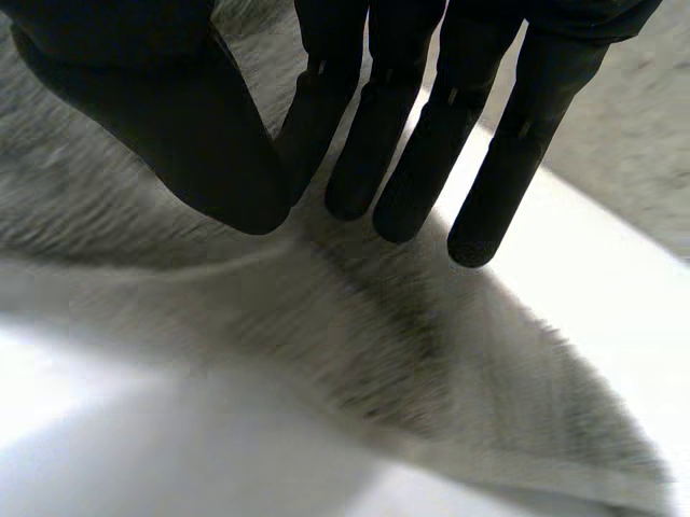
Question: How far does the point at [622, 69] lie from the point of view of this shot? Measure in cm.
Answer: ~50.1 centimetres

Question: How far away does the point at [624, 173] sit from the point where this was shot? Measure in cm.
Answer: ~51.9 centimetres

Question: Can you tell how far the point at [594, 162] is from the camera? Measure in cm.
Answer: ~53.7 centimetres

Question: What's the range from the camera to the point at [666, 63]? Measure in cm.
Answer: ~47.4 centimetres

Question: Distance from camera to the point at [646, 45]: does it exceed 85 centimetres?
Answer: No

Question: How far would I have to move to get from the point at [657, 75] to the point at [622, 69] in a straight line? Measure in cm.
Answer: ~3.6 centimetres

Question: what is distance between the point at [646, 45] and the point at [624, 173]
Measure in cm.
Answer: ~14.5 centimetres

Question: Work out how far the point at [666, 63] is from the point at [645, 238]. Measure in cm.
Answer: ~20.0 centimetres

